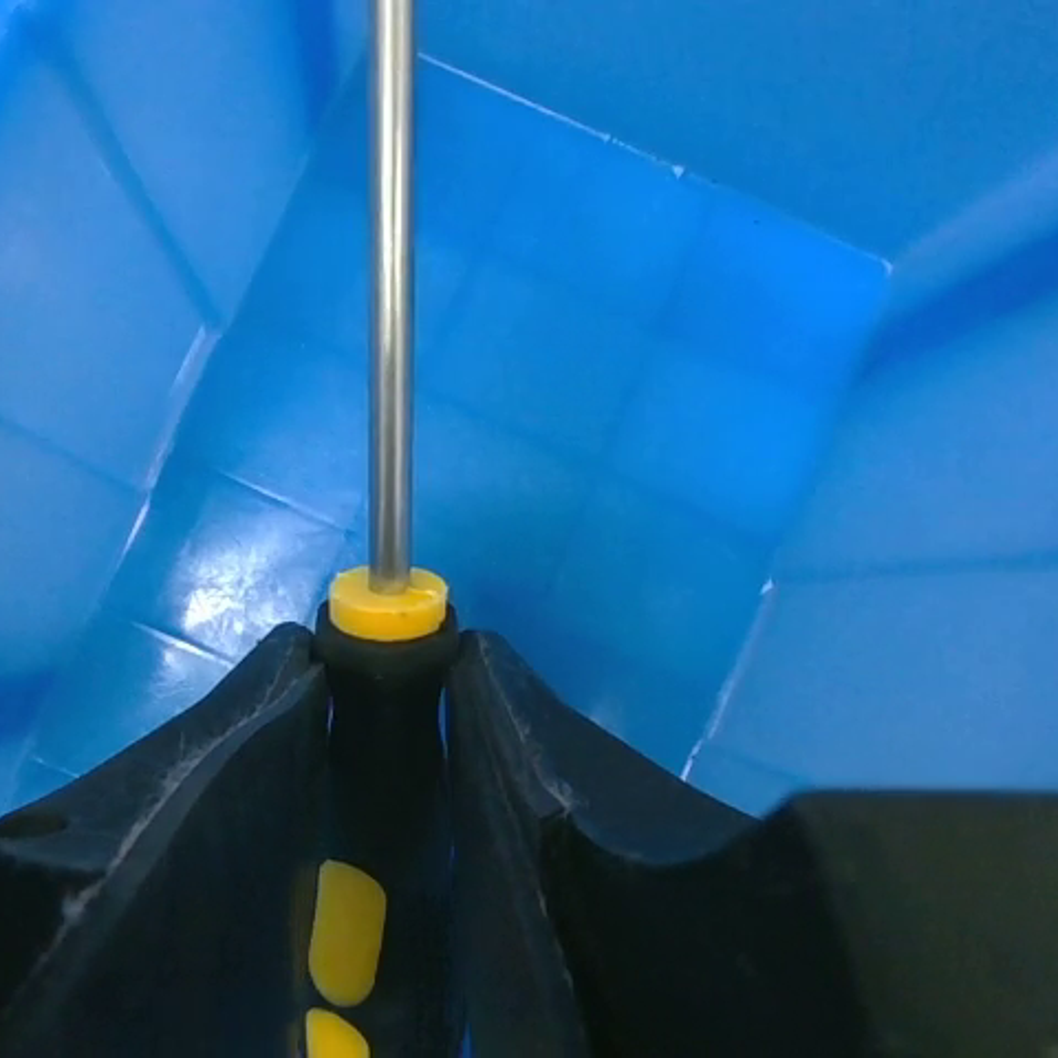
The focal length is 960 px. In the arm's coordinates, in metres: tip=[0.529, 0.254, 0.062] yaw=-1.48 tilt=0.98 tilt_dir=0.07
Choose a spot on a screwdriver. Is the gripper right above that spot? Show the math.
Screwdriver: pixel (389, 441)
Where the gripper would land: (383, 644)
Error right in the picture ≈ 0.000 m
Error up in the picture ≈ 0.027 m
Picture right, in the arm's axes = (cos(yaw), sin(yaw)) = (cos(-1.48), sin(-1.48)) = (0.091, -0.996)
Picture up, in the arm's axes = (-sin(yaw), cos(yaw)) = (0.996, 0.091)
Move = error right * picture right + error up * picture up = 0.000 * (0.091, -0.996) + 0.027 * (0.996, 0.091) = (0.027, 0.002) m
Target = tip + move = (0.529, 0.254) + (0.027, 0.002) = (0.556, 0.256) m
Distance to move = sqrt(0.027^2 + 0.002^2) = 0.027 m
Lined up (within 0.02 m)? 0.027 >= 0.02, so no
